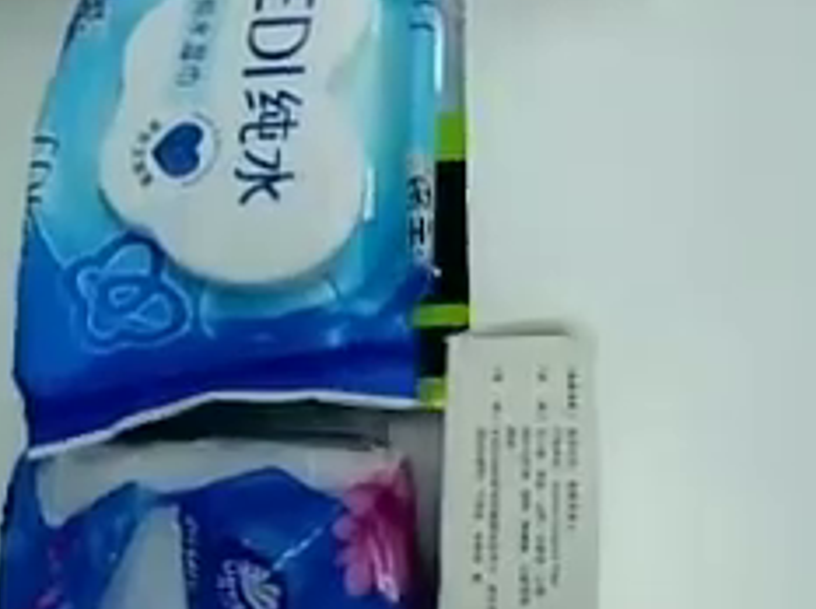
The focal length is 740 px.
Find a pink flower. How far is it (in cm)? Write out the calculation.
Position in the image: (376, 533)
Edge pixels: (374, 477), (374, 593)
Span in the image = 593 - 477 = 116 px
Actual span ≈ 2.4 cm
Depth = focal length * actual span / span in the image = 740 * 2.4 / 116 = 15.3 cm
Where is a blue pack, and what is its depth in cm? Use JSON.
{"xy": [225, 243], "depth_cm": 16.7}
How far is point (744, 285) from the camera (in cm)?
21.4
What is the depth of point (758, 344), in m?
0.207
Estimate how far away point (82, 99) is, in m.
0.177
